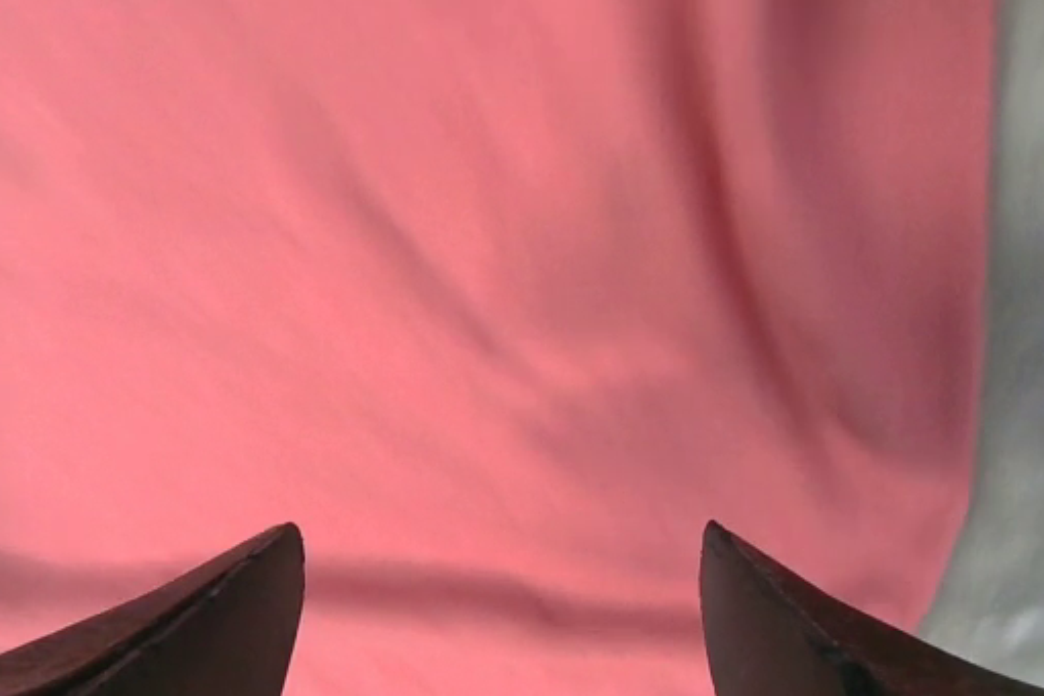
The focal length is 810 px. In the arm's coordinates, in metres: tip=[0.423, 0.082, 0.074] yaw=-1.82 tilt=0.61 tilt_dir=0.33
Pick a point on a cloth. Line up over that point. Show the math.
Cloth: at (498, 275)
Going straight down, the gripper lands at: (596, 435)
Error right in the image ≈ -0.025 m
Error up in the image ≈ 0.039 m
Image right, in the arm's axes = (cos(yaw), sin(yaw)) = (cos(-1.82), sin(-1.82)) = (-0.247, -0.969)
Image up, in the arm's axes = (-sin(yaw), cos(yaw)) = (0.969, -0.247)
Move = error right × image right + error up × image up = -0.025 × (-0.247, -0.969) + 0.039 × (0.969, -0.247) = (0.044, 0.015) m
Goal = tip + move = (0.423, 0.082) + (0.044, 0.015) = (0.467, 0.097) m
Distance to move = √(0.044² + 0.015²) = 0.046 m
Lined up before moving (within 0.02 m)? 0.046 ≥ 0.02, so no
